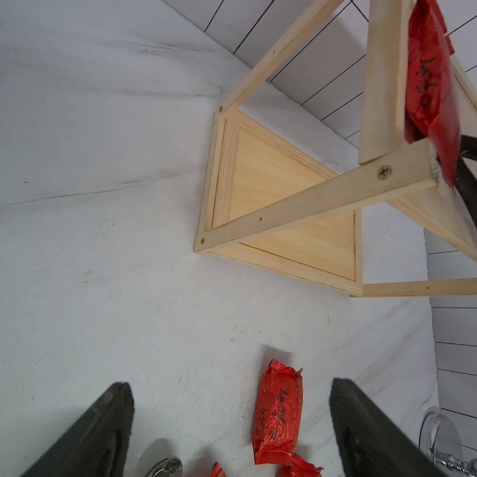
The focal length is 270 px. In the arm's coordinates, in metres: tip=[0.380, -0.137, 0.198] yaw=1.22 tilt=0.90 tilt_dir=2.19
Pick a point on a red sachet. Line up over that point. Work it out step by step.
Red sachet: pixel (432, 96)
Going straight down, the gripper lands at: (106, 341)
Offset right in the image: about 0.089 m
Offset up in the image: about 0.122 m
Image right, in the arm's axes = (cos(yaw), sin(yaw)) = (cos(1.22), sin(1.22)) = (0.344, 0.939)
Image up, in the arm's axes = (-sin(yaw), cos(yaw)) = (-0.939, 0.344)
Move = offset right * image right + offset up * image up = 0.089 * (0.344, 0.939) + 0.122 * (-0.939, 0.344) = (-0.084, 0.126) m
Target = tip + move = (0.380, -0.137) + (-0.084, 0.126) = (0.296, -0.011) m
Distance to move = sqrt((-0.084)^2 + 0.126^2) = 0.151 m
Already lined up (within 0.02 m)? 0.151 >= 0.02, so no
